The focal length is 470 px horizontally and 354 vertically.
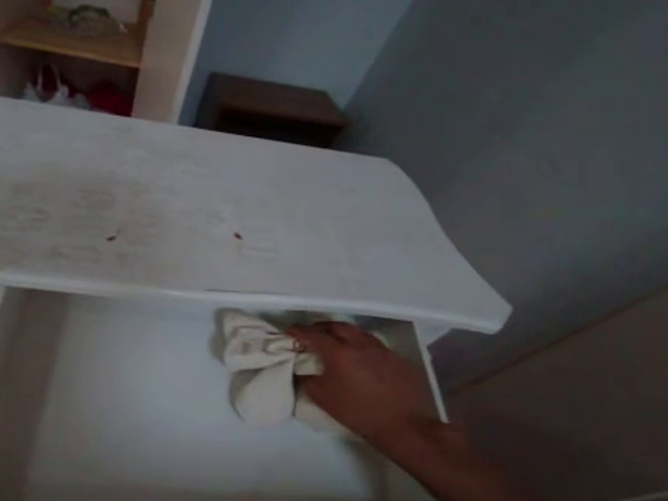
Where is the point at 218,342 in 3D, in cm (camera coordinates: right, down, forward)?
(-11.3, 12.5, 46.1)

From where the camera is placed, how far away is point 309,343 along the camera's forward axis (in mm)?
414

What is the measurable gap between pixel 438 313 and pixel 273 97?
1528 mm

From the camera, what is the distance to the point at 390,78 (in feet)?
5.520

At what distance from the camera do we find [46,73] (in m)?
1.405

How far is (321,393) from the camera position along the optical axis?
39.2 centimetres

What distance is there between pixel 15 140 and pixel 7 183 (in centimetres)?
12.1

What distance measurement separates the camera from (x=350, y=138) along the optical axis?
1893mm

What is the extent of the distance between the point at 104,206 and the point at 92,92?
57.53 inches

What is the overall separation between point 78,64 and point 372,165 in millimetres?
1510

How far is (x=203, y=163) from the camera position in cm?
56.4

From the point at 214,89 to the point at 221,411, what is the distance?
164.9cm

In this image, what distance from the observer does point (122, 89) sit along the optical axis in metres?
1.649

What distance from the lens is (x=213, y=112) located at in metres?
1.673

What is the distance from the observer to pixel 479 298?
1.715 ft

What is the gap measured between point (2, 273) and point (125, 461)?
23.6cm

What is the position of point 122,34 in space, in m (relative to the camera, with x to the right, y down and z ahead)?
(-0.611, -0.862, 1.312)

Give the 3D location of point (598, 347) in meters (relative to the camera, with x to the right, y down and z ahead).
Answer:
(0.361, 0.191, 0.834)
